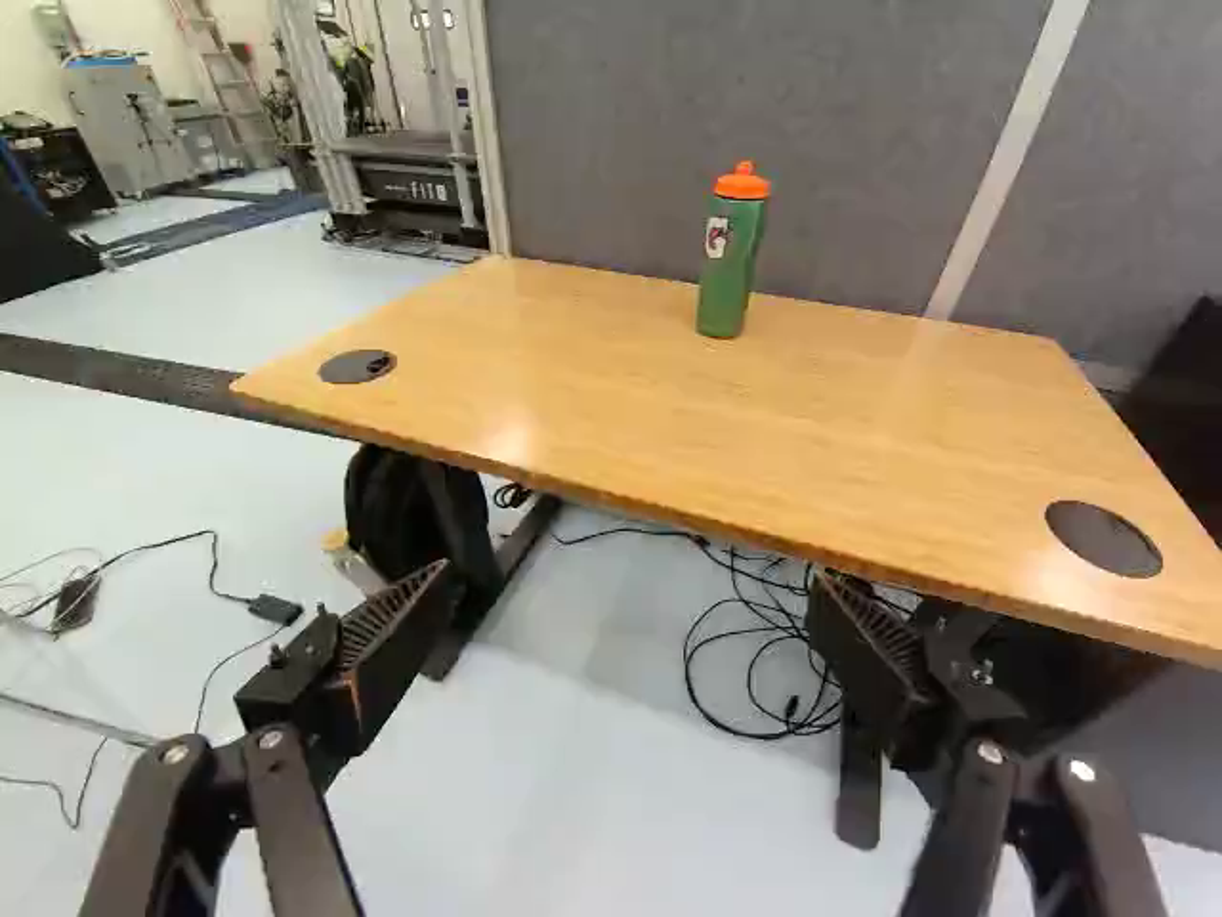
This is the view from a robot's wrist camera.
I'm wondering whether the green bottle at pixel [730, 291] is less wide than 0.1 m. yes
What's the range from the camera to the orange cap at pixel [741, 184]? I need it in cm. approx. 56.4 cm
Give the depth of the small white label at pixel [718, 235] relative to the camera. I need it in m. approx. 0.601 m
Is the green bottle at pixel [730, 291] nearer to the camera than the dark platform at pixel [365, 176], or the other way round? the green bottle
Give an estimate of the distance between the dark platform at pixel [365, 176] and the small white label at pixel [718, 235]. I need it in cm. approx. 317.4 cm
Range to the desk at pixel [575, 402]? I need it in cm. approx. 54.5 cm
